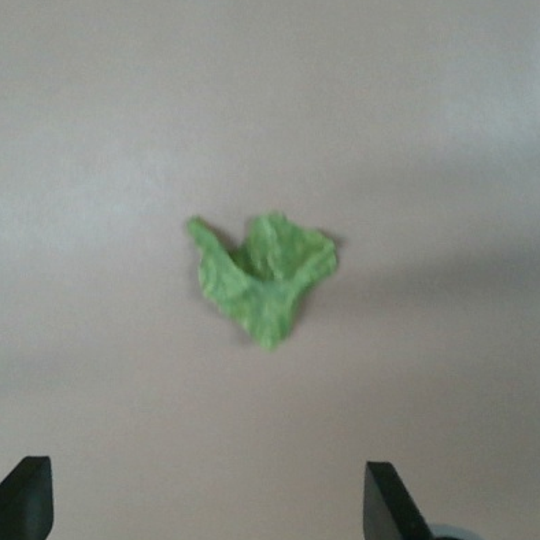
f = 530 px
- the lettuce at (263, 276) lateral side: Right
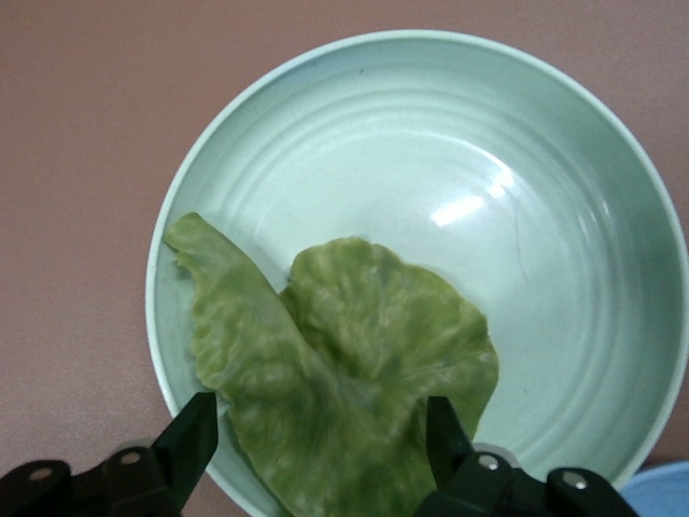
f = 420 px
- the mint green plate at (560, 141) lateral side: Right
